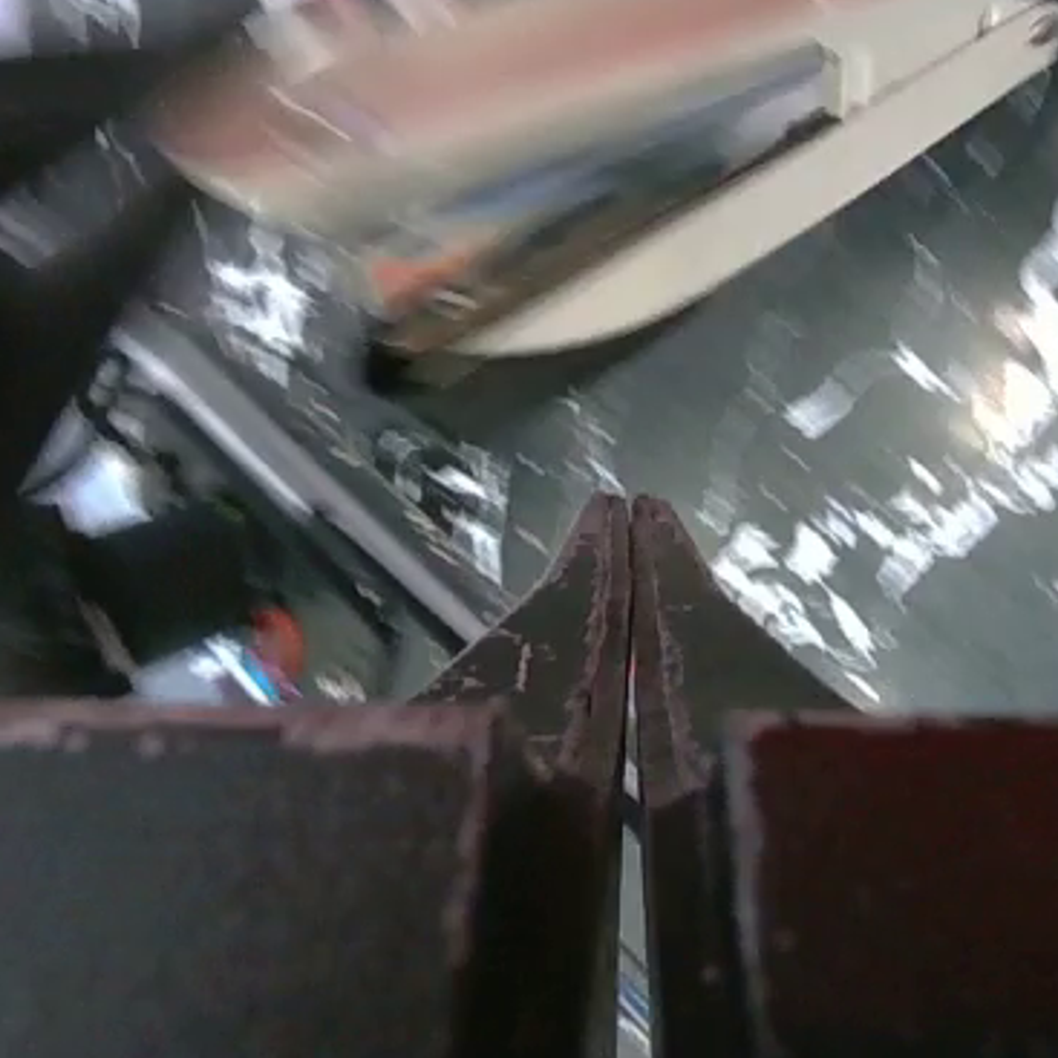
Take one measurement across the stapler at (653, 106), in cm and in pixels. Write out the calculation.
Physical span ~ 13.6 cm
Edge pixels: (194, 80), (962, 124)
Apparent span = sqrt((962 - 194)**2 + (124 - 80)**2) = 769 px
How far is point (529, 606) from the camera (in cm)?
10.4
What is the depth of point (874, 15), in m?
0.184
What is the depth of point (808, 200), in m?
0.205
